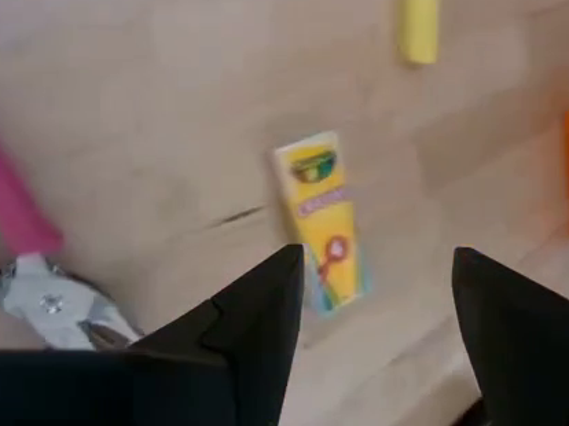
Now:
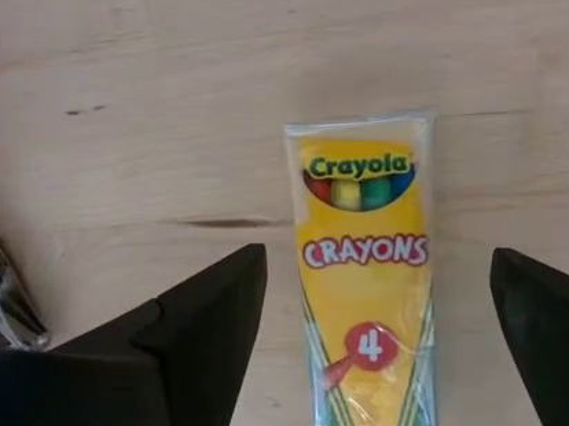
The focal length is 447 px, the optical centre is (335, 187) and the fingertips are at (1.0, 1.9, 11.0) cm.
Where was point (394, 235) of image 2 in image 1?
[334, 189]
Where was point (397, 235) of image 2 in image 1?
[335, 188]
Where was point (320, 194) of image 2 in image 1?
[300, 178]
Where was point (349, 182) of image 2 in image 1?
[312, 167]
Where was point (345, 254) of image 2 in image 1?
[316, 205]
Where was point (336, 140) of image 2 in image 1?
[301, 149]
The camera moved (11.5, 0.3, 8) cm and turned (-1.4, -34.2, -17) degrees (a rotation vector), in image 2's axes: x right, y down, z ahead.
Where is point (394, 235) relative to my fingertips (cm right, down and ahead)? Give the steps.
In image 1: (334, 189)
Lens distortion: small
Corrected for the turn = (334, 189) rotated by (1.4, 34.2, 17) degrees = (634, 223)
Parallax in x = 634 − 394 = 240 px
Pixels from centre = 634 − 335 = 299 px
Depth = (focal length × move right − pixels from centre × move ahead) / parallax = (447 × 11.5 − 299 × 8) / 240 = (5140.5 − 2392) / 240 = 2748.5 / 240 = 11.5 cm
Right of the camera = (x − centre x) × depth / focal length = (394 − 335) × 11.5 / 447 = 1.5 cm
Down from the camera = (y − centre y) × depth / focal length = (235 − 187) × 11.5 / 447 = 1.2 cm
From the fingertips = (right, down, depth) − fingertips = (1.5, 1.2, 11.5) − (1.0, 1.9, 11.0) = (0.5, -0.7, 0.5) cm
Is that point where the fingertips would close? maybe
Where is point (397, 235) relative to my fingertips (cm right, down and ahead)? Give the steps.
In image 1: (335, 188)
Lens distortion: small
Corrected for the turn = (335, 188) rotated by (1.4, 34.2, 17) degrees = (635, 222)
Parallax in x = 635 − 397 = 238 px
Pixels from centre = 635 − 335 = 300 px
Depth = (focal length × move right − pixels from centre × move ahead) / parallax = (447 × 11.5 − 300 × 8) / 238 = (5140.5 − 2400) / 238 = 2740.5 / 238 = 11.5 cm
Right of the camera = (x − centre x) × depth / focal length = (397 − 335) × 11.5 / 447 = 1.6 cm
Down from the camera = (y − centre y) × depth / focal length = (235 − 187) × 11.5 / 447 = 1.2 cm
From the fingertips = (right, down, depth) − fingertips = (1.6, 1.2, 11.5) − (1.0, 1.9, 11.0) = (0.6, -0.7, 0.5) cm
Is that point where the fingertips would close? maybe
